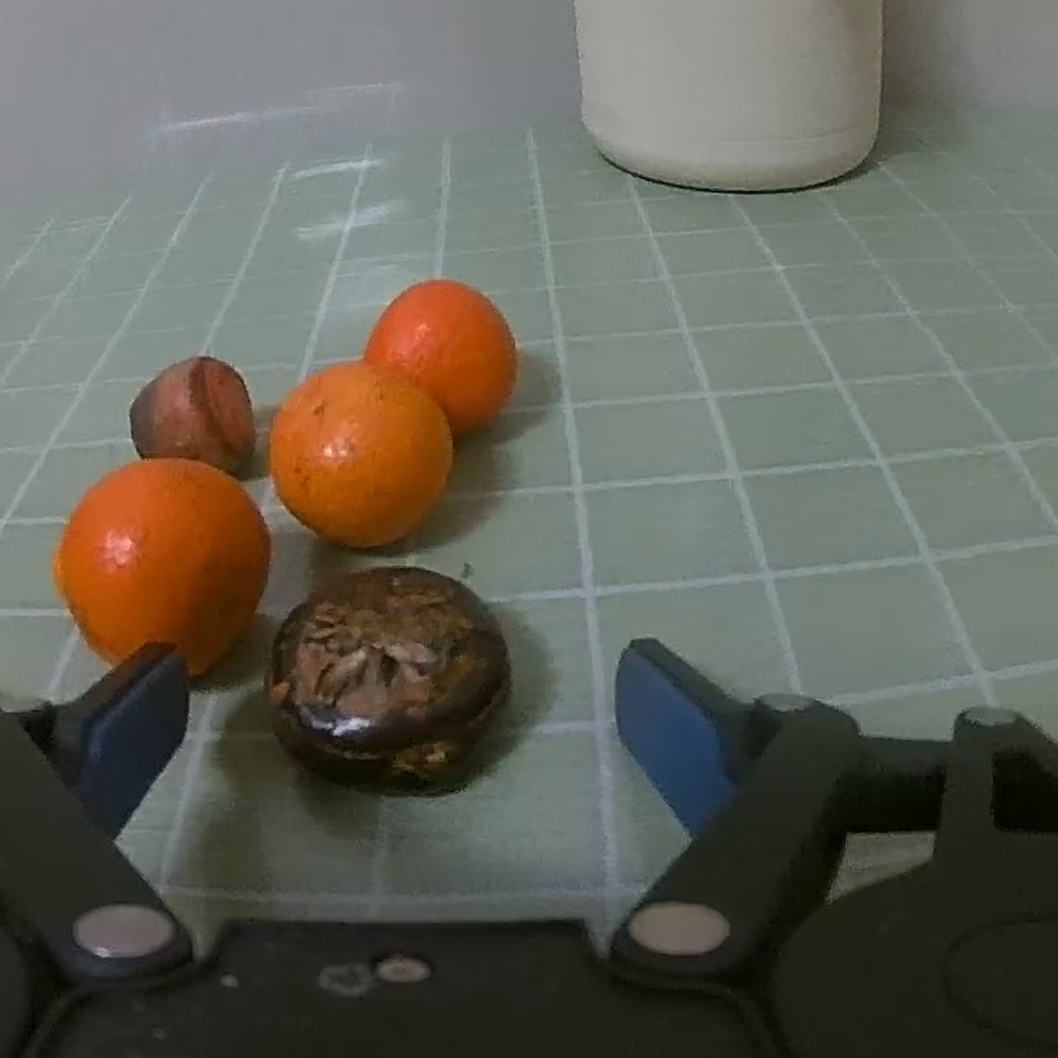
| the dark wrinkled fruit seen at (389, 677) width (real) (m) | 0.04 |
| closer to viewer the dark wrinkled fruit seen at (389, 677) vs the small brown fruit seen at (191, 409) | dark wrinkled fruit |
